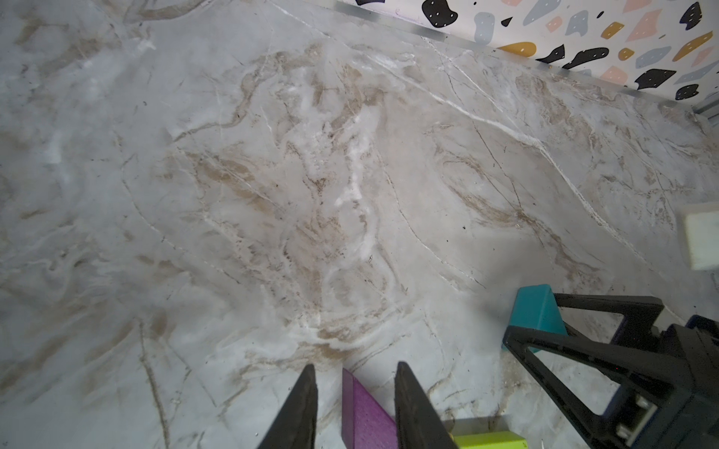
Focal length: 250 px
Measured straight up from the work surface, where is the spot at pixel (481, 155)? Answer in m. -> It's 0.000 m up.
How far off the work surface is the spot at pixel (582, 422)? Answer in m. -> Its height is 0.060 m.
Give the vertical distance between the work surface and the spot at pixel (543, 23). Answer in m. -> Its height is 0.020 m.
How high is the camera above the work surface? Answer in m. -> It's 0.190 m up.
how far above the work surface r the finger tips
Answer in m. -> The drop is 0.088 m.
